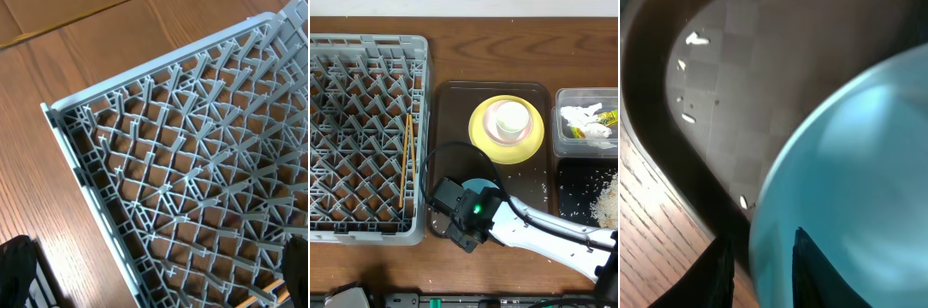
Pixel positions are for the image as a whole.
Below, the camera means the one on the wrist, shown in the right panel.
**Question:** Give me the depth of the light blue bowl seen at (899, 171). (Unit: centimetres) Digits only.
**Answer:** 11.1

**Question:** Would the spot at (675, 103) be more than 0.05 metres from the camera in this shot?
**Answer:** yes

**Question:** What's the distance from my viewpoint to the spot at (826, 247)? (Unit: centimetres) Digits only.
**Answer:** 11.7

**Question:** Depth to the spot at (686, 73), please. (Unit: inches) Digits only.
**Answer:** 4.4

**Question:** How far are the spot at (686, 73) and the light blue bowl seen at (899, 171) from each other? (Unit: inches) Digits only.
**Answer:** 3.7

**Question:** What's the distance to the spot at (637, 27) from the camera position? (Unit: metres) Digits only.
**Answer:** 0.096

